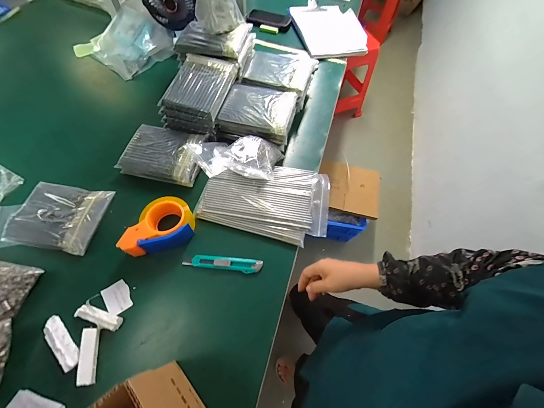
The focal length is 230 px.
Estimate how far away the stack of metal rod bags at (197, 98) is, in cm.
61.5
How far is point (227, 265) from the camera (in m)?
0.484
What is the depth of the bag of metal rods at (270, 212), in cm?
55.4
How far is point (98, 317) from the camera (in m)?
0.421
